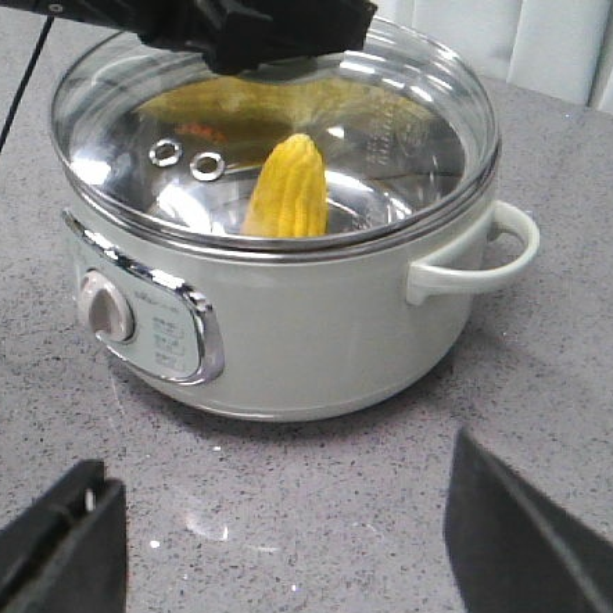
The corn @ x=287, y=204 lies roughly 29.4 cm from the fingertips.
The remaining forward travel before the fingers are even with the pot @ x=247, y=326 is 19.9 cm.
Horizontally, the pot is offset from the gripper to the left.
